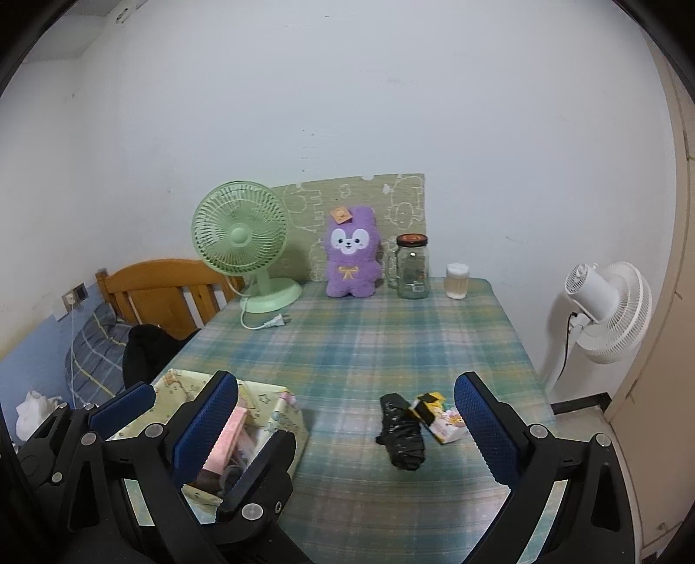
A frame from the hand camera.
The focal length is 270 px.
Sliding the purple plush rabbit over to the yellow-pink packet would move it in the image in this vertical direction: down.
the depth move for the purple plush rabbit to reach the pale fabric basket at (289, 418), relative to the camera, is closer
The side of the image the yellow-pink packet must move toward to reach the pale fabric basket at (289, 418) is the left.
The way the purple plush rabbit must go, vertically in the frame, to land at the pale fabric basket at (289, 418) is down.
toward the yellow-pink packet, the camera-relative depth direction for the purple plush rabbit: closer
